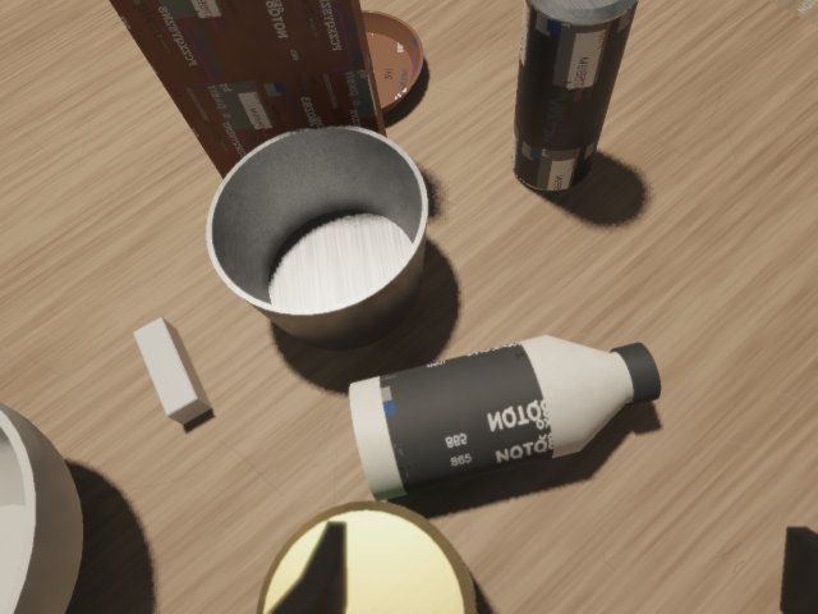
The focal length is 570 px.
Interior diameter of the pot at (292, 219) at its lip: 0.11 meters
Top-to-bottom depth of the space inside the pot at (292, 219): 0.07 meters
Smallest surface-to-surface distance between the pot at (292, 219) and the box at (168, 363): 0.05 meters
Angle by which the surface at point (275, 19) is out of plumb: 0°
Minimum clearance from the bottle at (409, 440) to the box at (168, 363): 0.09 meters
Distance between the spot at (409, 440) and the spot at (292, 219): 0.18 meters
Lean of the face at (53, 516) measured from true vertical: 4°
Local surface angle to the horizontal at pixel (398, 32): 59°
